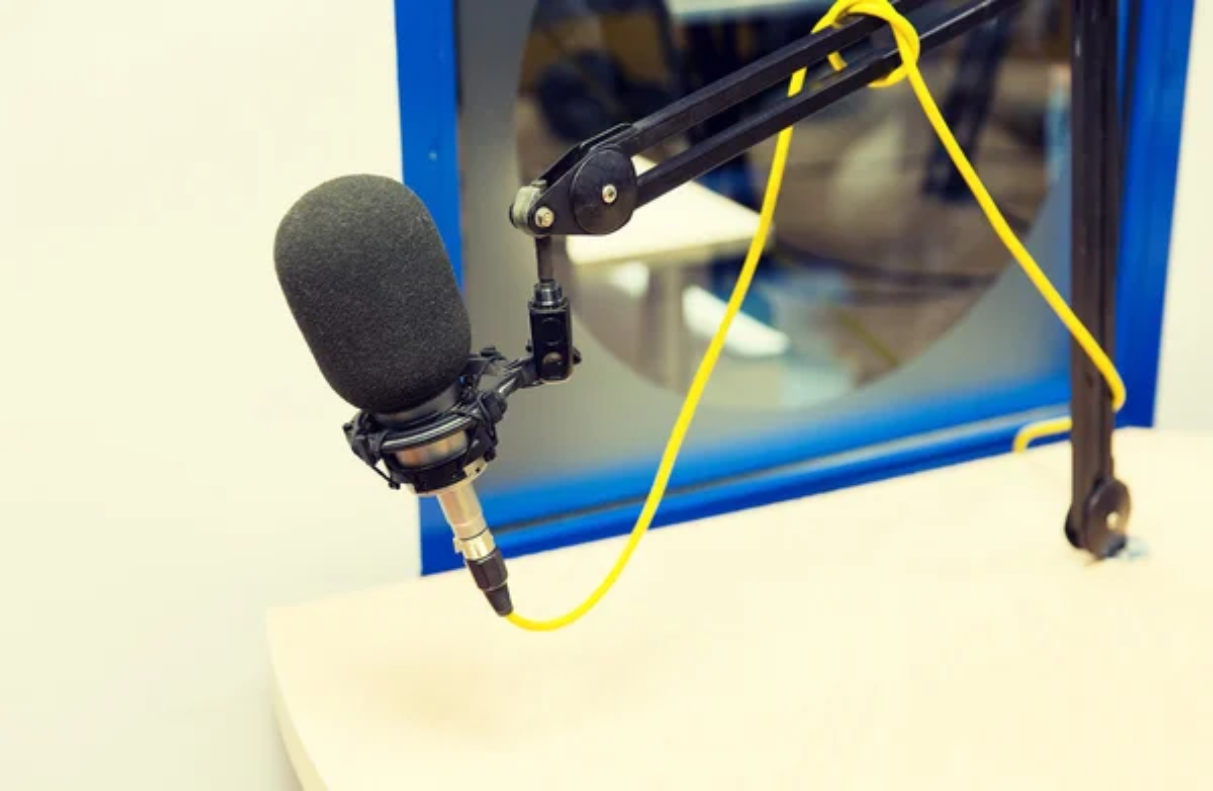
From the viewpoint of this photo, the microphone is 84.4cm away.
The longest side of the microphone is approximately 21.5cm.
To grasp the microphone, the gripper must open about 7.1cm.
